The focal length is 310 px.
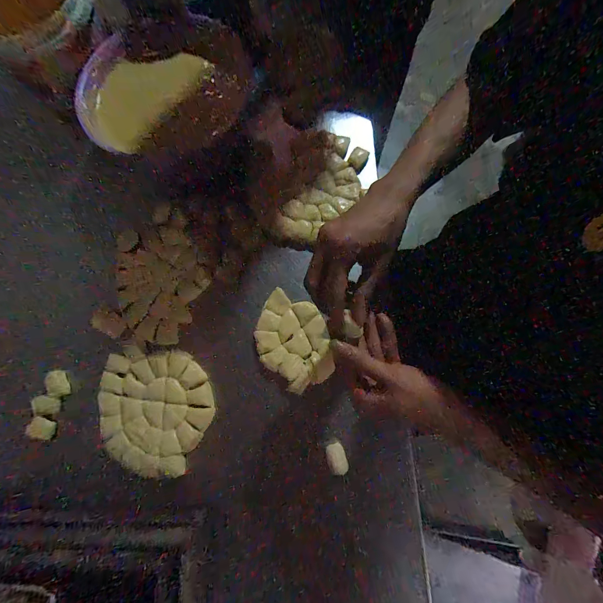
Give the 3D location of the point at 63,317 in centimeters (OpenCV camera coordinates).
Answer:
(-38.5, 2.7, 49.9)

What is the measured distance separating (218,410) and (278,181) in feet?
1.302

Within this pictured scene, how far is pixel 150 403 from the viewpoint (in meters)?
0.484

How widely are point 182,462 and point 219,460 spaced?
0.055 metres

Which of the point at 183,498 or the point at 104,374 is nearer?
the point at 183,498

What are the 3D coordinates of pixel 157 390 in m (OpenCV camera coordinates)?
(-0.229, 0.141, 0.489)

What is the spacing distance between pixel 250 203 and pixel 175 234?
0.140 metres

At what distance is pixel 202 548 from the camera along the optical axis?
1.251ft

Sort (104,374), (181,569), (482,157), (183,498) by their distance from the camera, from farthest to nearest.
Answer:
(104,374), (183,498), (181,569), (482,157)

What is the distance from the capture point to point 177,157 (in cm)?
47.6

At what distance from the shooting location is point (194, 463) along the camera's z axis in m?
0.450

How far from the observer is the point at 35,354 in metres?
0.489

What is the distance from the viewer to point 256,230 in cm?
53.7

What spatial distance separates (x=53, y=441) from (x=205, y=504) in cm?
27.4

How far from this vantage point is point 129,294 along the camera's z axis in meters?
0.524

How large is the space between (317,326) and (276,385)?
11.4 cm

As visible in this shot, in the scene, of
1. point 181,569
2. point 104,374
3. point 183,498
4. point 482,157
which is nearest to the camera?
point 482,157

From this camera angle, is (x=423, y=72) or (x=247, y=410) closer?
(x=247, y=410)

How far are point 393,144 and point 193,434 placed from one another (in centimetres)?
67.3

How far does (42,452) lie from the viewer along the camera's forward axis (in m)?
0.472

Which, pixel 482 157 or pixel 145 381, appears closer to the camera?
pixel 482 157

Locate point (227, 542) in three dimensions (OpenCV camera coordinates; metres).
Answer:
(-0.092, 0.299, 0.382)

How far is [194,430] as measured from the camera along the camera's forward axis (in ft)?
1.544
